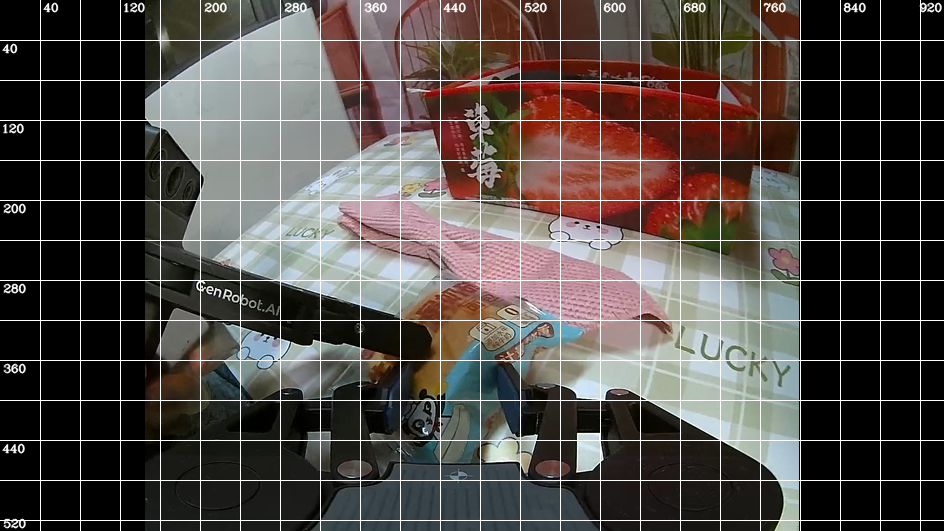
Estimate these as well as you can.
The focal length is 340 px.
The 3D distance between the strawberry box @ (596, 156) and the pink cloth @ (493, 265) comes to 5 inches.
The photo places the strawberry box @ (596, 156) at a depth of 10 inches.
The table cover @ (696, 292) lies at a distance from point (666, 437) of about 8 inches.
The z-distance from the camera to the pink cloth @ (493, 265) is 10 inches.
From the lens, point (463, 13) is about 22 inches away.
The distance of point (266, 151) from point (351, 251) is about 40 inches.
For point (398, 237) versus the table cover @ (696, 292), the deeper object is point (398, 237).
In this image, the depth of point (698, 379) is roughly 6 inches.
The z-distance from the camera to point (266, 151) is 40 inches.
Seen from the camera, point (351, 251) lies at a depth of 14 inches.
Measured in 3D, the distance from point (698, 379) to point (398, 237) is 11 inches.
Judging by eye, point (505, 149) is 12 inches from the camera.
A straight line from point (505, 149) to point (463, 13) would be 19 inches long.
